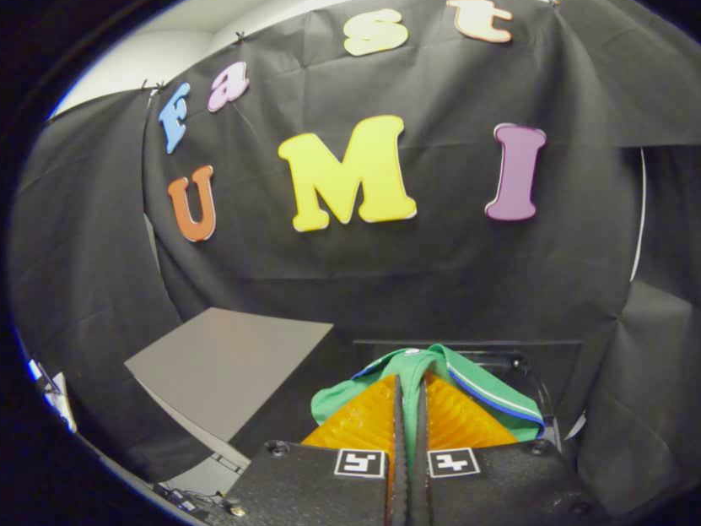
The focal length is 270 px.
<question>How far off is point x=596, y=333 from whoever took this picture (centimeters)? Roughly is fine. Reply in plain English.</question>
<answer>Looking through the camera, point x=596, y=333 is about 52 centimeters away.</answer>
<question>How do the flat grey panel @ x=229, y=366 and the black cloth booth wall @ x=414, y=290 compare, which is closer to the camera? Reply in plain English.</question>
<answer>Of the two, the flat grey panel @ x=229, y=366 and the black cloth booth wall @ x=414, y=290, the one nearest the camera is the flat grey panel.</answer>
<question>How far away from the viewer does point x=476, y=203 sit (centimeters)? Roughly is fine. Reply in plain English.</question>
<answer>In this image, the depth of point x=476, y=203 is roughly 62 centimeters.</answer>
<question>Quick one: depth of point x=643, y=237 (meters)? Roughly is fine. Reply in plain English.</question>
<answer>From the lens, point x=643, y=237 is about 0.37 meters away.</answer>
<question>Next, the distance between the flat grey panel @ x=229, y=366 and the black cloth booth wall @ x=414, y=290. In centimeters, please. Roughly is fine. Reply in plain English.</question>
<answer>As the crow flies, the flat grey panel @ x=229, y=366 to the black cloth booth wall @ x=414, y=290 is 57 centimeters.</answer>
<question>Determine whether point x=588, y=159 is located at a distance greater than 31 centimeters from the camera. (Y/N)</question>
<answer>Y</answer>
